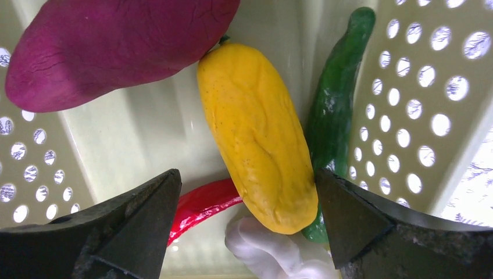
Up or down in the image: which way must the green pepper move to reach the red chili?
Options: down | up
down
The green pepper doesn't move. Which way, right or left, does the red chili need to travel in the image to reach it?
Options: right | left
right
